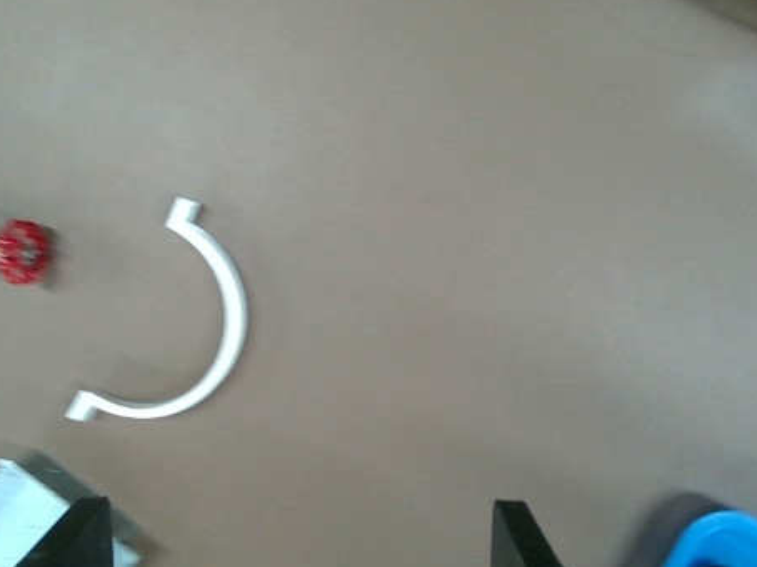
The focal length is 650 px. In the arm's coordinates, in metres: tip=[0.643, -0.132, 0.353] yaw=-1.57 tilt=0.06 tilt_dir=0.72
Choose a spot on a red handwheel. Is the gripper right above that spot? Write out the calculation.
Red handwheel: at (24, 245)
Spot straight below the gripper: (348, 349)
Error right in the picture ≈ -0.244 m
Error up in the picture ≈ 0.086 m
Picture right, in the arm's axes = (cos(yaw), sin(yaw)) = (cos(-1.57), sin(-1.57)) = (0.001, -1.000)
Picture up, in the arm's axes = (-sin(yaw), cos(yaw)) = (1.000, 0.001)
Move = error right × picture right + error up × picture up = -0.244 × (0.001, -1.000) + 0.086 × (1.000, 0.001) = (0.086, 0.244) m
New position = tip + move = (0.643, -0.132) + (0.086, 0.244) = (0.729, 0.112) m
Length of the move = √(0.086² + 0.244²) = 0.259 m
Lined up (within 0.02 m)? 0.259 ≥ 0.02, so no
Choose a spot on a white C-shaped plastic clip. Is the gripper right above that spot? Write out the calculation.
White C-shaped plastic clip: at (182, 215)
Spot straight below the gripper: (348, 349)
Error right in the picture ≈ -0.127 m
Error up in the picture ≈ 0.108 m
Picture right, in the arm's axes = (cos(yaw), sin(yaw)) = (cos(-1.57), sin(-1.57)) = (0.001, -1.000)
Picture up, in the arm's axes = (-sin(yaw), cos(yaw)) = (1.000, 0.001)
Move = error right × picture right + error up × picture up = -0.127 × (0.001, -1.000) + 0.108 × (1.000, 0.001) = (0.108, 0.127) m
New position = tip + move = (0.643, -0.132) + (0.108, 0.127) = (0.751, -0.005) m
Length of the move = √(0.108² + 0.127²) = 0.167 m
Lined up (within 0.02 m)? 0.167 ≥ 0.02, so no
